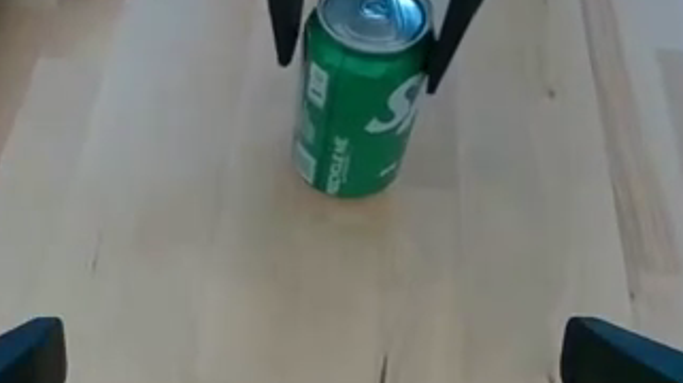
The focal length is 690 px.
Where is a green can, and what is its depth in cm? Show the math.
Pixel: (367, 35)
Edge pixels: (304, 76), (422, 92)
Size in pixels = √((422 − 304)² + (92 − 76)²) = 119 px
Real size ≈ 5.9 cm
Distance = focal length × real size / size in pixels = 690 × 5.9 / 119 = 34.2 cm
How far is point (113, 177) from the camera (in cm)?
42.1
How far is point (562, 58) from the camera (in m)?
0.475
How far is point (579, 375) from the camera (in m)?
0.100
